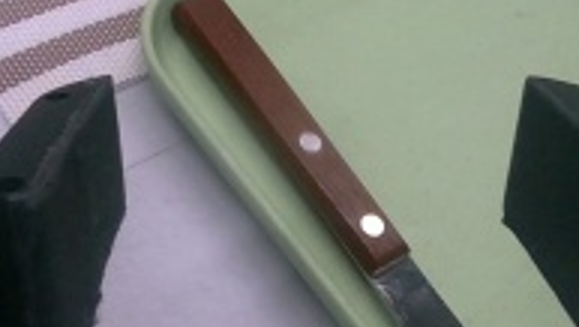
- The spot at pixel 265,190 is how far from the camera? No need to be exact.
- 7 inches
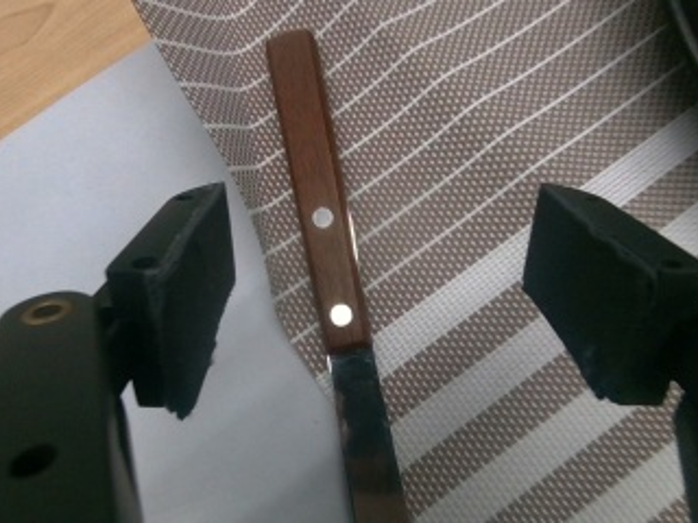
- The spot at pixel 439,482 is how far from the camera? No need to be exact.
- 5 inches
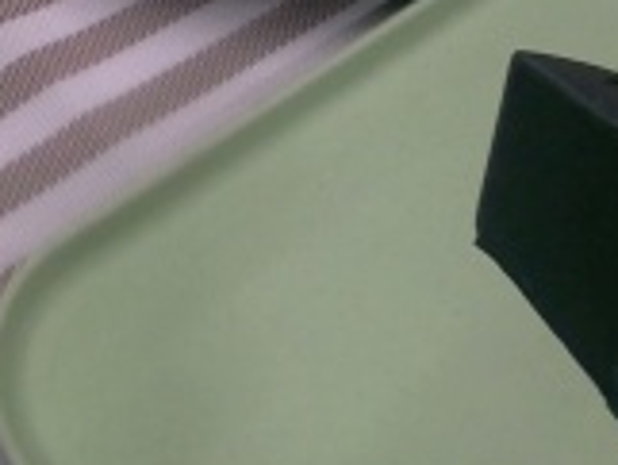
- The spot at pixel 312,24 is how far from the camera? No need to be exact.
- 9 inches
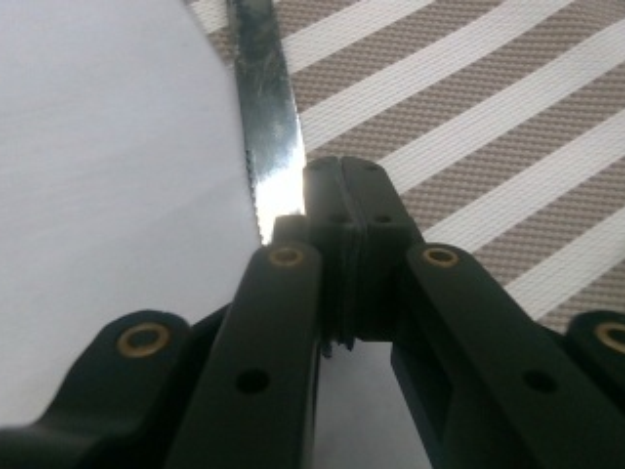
- The spot at pixel 141,122 is how far from the camera? No need to be exact.
- 4 inches
